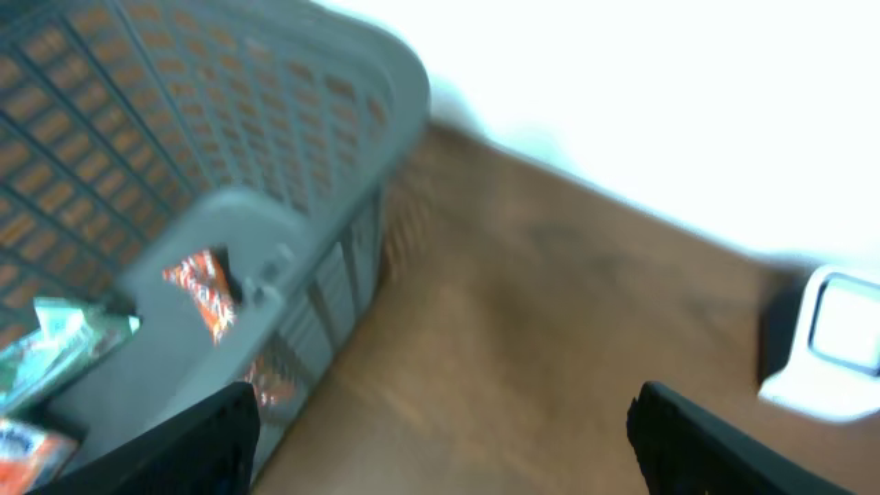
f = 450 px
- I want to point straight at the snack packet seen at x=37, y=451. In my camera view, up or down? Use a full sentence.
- The gripper, to aim squarely at the snack packet seen at x=37, y=451, must move in the image down.
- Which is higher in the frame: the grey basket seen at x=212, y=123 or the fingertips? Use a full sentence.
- In the frame, the grey basket seen at x=212, y=123 appears higher than the fingertips.
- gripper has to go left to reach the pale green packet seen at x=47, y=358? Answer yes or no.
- Yes
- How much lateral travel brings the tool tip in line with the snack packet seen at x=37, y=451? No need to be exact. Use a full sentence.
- The lateral offset of the snack packet seen at x=37, y=451 from the gripper fingertips is 32cm to the left.
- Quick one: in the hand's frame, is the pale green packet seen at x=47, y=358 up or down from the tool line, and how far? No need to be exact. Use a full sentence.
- The up/down offset of the pale green packet seen at x=47, y=358 from the tool axis, in the gripper frame, is 17cm down.
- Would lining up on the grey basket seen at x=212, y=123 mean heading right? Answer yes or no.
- No
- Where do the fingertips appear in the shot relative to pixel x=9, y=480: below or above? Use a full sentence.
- The fingertips appear above pixel x=9, y=480 in the shot.
